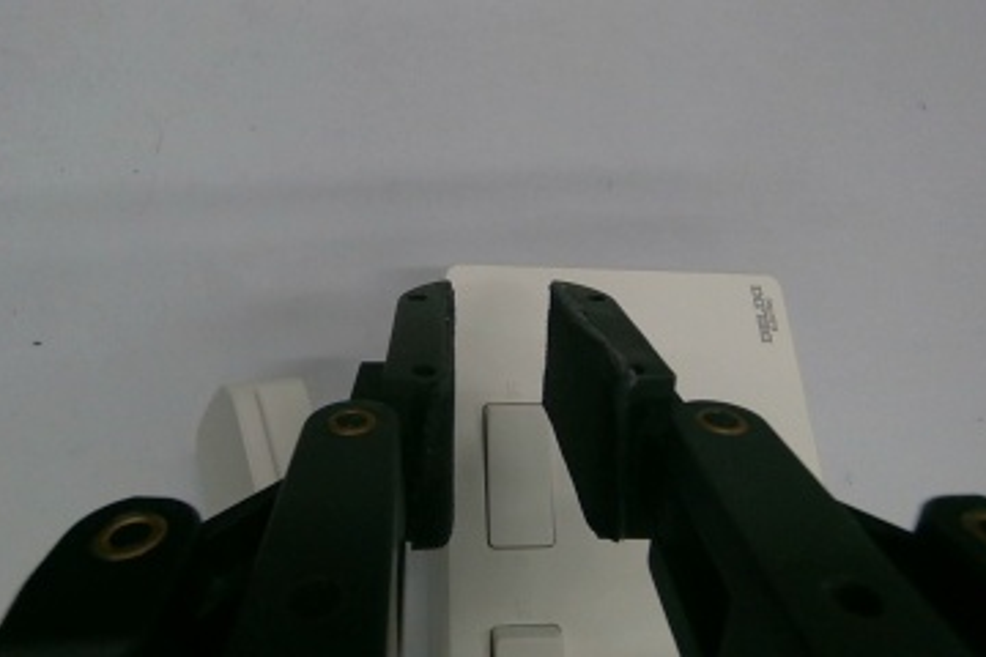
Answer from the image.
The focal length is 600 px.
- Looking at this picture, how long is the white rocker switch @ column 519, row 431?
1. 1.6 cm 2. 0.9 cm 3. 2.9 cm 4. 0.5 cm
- 3
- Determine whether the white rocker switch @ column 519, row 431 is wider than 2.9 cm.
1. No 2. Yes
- 1
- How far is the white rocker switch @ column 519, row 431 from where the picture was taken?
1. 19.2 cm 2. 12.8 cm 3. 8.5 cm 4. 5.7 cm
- 2
